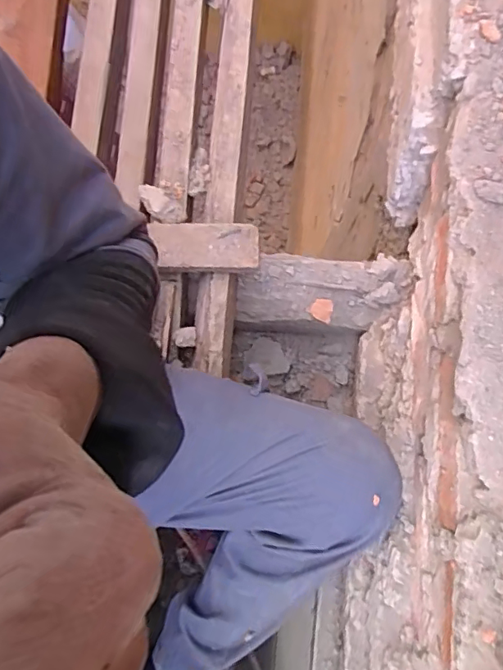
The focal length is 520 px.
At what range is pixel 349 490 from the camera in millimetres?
522

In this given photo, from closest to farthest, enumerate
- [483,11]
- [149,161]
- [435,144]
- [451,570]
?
1. [451,570]
2. [483,11]
3. [435,144]
4. [149,161]

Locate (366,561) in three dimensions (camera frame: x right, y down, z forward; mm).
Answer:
(148, 291, 675)

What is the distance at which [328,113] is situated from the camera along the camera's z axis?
6.090ft

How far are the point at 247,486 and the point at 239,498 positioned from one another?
0.017 m

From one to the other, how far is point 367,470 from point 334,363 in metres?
0.294

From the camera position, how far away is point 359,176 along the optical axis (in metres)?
1.328

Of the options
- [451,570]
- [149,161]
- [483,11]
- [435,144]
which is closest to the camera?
[451,570]

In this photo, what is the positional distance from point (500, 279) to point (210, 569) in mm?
469

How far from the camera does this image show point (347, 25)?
171.7cm

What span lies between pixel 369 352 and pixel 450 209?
23.6 cm

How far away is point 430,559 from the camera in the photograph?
0.554 meters

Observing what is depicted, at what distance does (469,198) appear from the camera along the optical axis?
0.541 metres

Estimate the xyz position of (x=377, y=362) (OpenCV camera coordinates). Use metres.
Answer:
(0.172, 0.037, 0.716)

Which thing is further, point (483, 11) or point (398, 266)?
point (398, 266)

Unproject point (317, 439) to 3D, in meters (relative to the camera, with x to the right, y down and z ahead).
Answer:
(0.067, 0.106, 0.532)

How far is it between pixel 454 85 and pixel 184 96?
0.359 m

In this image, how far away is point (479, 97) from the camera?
558 millimetres

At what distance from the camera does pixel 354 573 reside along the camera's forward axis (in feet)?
2.246

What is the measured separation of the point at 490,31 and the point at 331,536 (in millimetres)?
557

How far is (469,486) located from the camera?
50.0 cm

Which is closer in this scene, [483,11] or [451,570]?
[451,570]

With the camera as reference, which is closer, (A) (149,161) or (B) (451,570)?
(B) (451,570)
